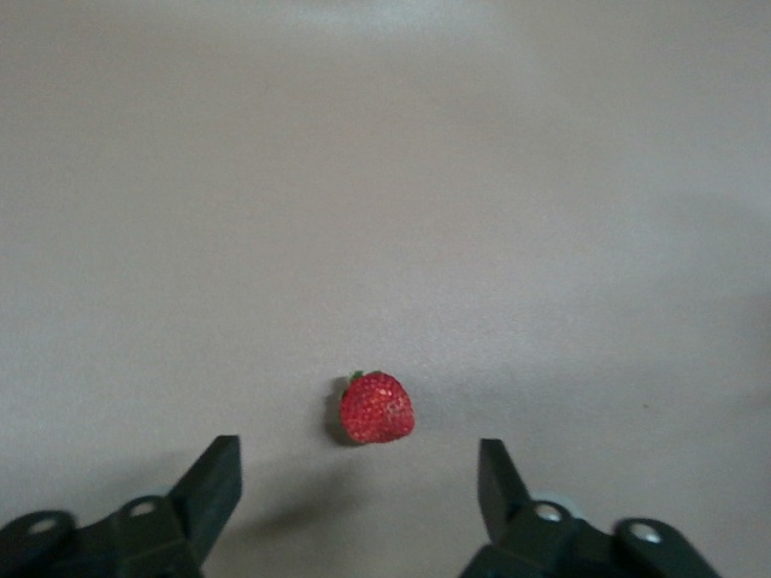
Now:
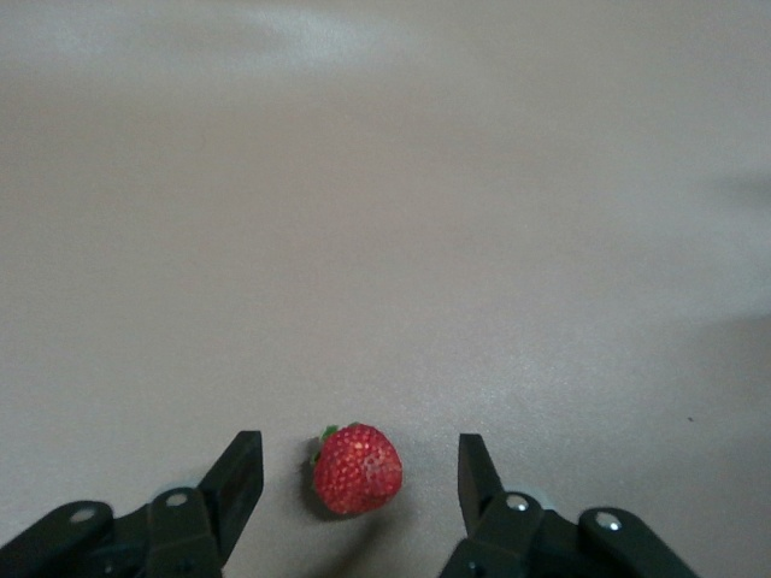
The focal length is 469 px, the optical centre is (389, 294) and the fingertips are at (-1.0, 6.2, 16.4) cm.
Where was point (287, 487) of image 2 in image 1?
[313, 413]
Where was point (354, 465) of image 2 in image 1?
[378, 407]
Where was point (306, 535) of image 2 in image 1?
[330, 456]
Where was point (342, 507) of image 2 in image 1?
[363, 438]
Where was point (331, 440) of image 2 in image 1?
[359, 383]
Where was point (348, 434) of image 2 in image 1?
[374, 380]
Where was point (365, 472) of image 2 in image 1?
[387, 414]
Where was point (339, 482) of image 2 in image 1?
[363, 418]
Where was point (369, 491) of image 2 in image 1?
[388, 430]
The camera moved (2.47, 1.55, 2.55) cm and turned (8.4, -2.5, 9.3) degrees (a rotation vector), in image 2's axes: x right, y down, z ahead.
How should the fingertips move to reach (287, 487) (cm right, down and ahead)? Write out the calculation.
In image 1: (313, 413)
Lens distortion: small
With the camera's turn undone = (313, 413) rotated by (-8.4, 2.5, -9.3) degrees = (357, 498)
Shift in x = 357 - 287 = 70 px
Pixels from centre = 357 - 389 = -32 px
Depth = (focal length * move right - pixels from centre * move ahead) / shift = (469 * 2.47 - (-32) * 2.55) / 70 = (1158.43 - (-81.6)) / 70 = 1240.03 / 70 = 17.7 cm
Right of the camera = (x - centre x) * depth / focal length = (287 - 389) * 17.7 / 469 = -3.8 cm
Down from the camera = (y - centre y) * depth / focal length = (487 - 294) * 17.7 / 469 = 7.3 cm
From the fingertips = (right, down, depth) - fingertips = (-3.8, 7.3, 17.7) - (-1.0, 6.2, 16.4) = (-2.8, 1.1, 1.3) cm
Is that point where the fingertips would close? maybe
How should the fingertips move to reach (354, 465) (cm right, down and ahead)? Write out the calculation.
In image 1: (378, 407)
Lens distortion: small
With the camera's turn undone = (378, 407) rotated by (-8.4, 2.5, -9.3) degrees = (423, 481)
Shift in x = 423 - 354 = 69 px
Pixels from centre = 423 - 389 = 34 px
Depth = (focal length * move right - pixels from centre * move ahead) / shift = (469 * 2.47 - 34 * 2.55) / 69 = (1158.43 - 86.7) / 69 = 1071.73 / 69 = 15.5 cm
Right of the camera = (x - centre x) * depth / focal length = (354 - 389) * 15.5 / 469 = -1.2 cm
Down from the camera = (y - centre y) * depth / focal length = (465 - 294) * 15.5 / 469 = 5.7 cm
From the fingertips = (right, down, depth) - fingertips = (-1.2, 5.7, 15.5) - (-1.0, 6.2, 16.4) = (-0.2, -0.5, -0.9) cm
Is that point where the fingertips would close? yes
